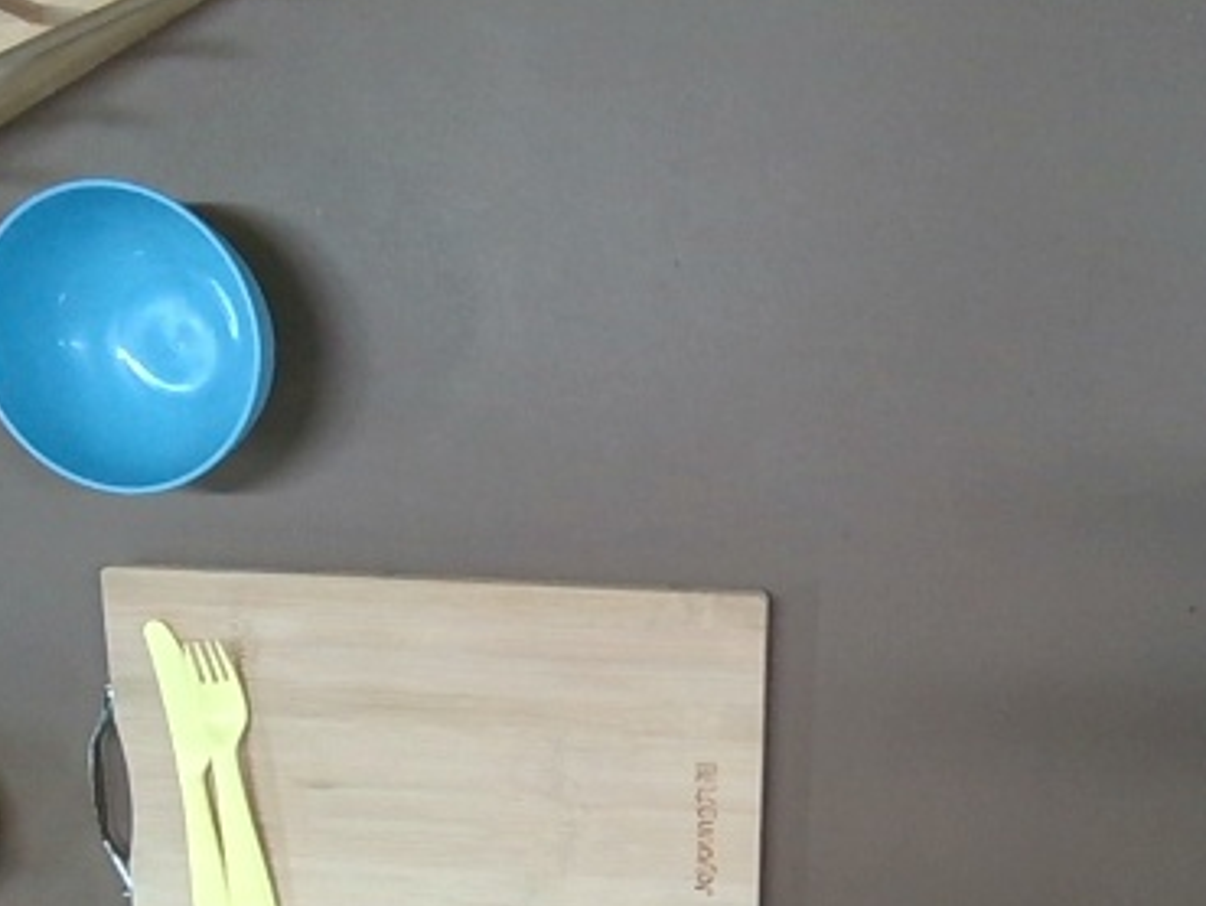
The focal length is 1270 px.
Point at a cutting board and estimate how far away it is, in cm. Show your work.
Pixel: (503, 777)
Endpoints: (132, 796), (761, 821)
Size in the image = √((761 − 132)² + (821 − 796)²) = 629 px
Physical size ≈ 32.5 cm
Depth = focal length × physical size / size in the image = 1270 × 32.5 / 629 = 65.6 cm
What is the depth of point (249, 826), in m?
0.64
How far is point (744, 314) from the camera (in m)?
0.58
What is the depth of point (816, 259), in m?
0.57
